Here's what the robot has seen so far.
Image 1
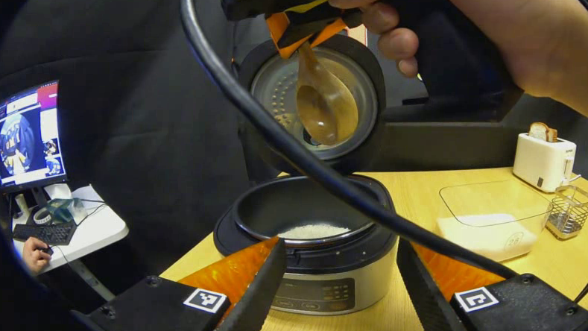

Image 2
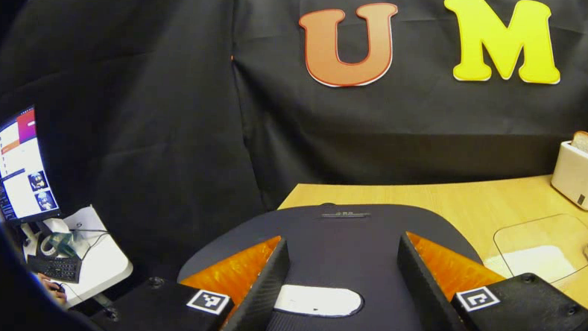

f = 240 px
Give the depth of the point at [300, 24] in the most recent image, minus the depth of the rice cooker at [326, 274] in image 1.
45.2 cm
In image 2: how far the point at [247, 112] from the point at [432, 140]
roughly 62.9 cm
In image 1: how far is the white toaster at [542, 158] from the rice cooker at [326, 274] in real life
roughly 65.5 cm
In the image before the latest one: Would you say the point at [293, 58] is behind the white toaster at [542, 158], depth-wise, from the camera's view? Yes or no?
no
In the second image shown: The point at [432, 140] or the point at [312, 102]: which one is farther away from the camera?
the point at [312, 102]
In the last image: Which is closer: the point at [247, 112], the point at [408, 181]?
the point at [408, 181]
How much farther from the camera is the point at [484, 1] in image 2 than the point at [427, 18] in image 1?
23.8 cm
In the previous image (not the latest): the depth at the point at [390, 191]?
roughly 62.3 cm
